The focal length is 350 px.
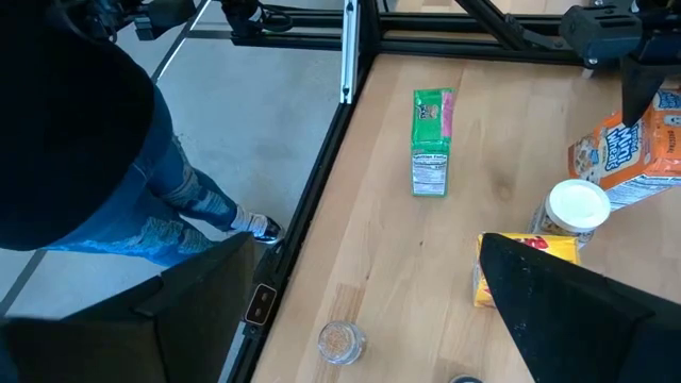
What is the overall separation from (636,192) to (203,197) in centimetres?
97.4

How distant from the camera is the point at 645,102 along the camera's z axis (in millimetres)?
279

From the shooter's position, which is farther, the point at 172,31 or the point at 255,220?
the point at 172,31

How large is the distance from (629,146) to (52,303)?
81.18 inches

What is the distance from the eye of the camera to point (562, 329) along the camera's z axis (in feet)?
0.240

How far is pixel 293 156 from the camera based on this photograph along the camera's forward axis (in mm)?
1587

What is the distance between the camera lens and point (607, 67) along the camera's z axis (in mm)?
453

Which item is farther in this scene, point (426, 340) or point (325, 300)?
point (325, 300)

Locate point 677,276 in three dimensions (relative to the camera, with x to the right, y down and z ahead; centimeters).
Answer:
(33.3, 8.5, 33.7)

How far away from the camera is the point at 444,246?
0.407m

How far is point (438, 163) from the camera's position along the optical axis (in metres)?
0.356

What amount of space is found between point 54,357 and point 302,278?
0.407 meters

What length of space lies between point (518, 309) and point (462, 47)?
508mm

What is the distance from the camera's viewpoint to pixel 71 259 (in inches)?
64.20

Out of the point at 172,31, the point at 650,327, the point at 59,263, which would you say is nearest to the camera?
the point at 650,327

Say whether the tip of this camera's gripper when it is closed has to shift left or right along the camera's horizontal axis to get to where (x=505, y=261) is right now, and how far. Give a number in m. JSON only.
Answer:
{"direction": "right", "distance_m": 0.034}

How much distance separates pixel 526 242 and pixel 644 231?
19.9 cm

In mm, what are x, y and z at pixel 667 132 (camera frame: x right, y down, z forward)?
(262, -45, 273)

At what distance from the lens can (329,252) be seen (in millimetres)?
442

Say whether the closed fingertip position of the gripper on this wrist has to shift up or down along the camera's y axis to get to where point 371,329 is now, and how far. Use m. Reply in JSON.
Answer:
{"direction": "down", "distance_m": 0.139}

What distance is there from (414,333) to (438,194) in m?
0.164

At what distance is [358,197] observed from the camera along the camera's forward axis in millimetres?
466

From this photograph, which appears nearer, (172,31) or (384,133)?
(384,133)

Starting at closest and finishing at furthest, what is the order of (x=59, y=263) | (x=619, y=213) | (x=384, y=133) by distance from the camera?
(x=619, y=213)
(x=384, y=133)
(x=59, y=263)

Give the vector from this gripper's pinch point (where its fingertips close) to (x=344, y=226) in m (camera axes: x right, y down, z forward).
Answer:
(-0.004, 0.029, 0.344)

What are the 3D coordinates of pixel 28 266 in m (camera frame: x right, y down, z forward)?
(-1.535, 0.381, 1.691)

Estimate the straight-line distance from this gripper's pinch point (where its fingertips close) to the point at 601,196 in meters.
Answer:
0.274
